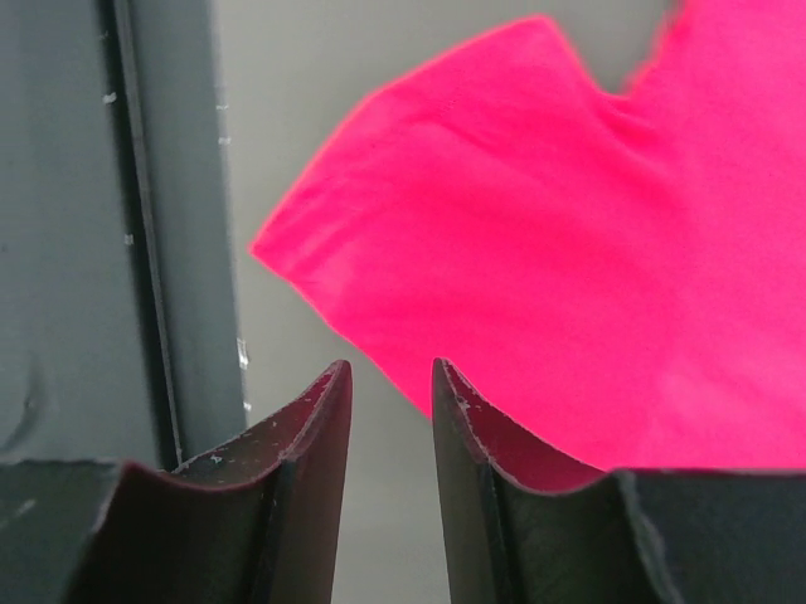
the pink cloth at <558, 235> offset from gripper (L/R) (centimeters):
7 right
the pink cloth at <558, 235> forward separation from the gripper tips along the gripper's pointing direction (centimeters):
7
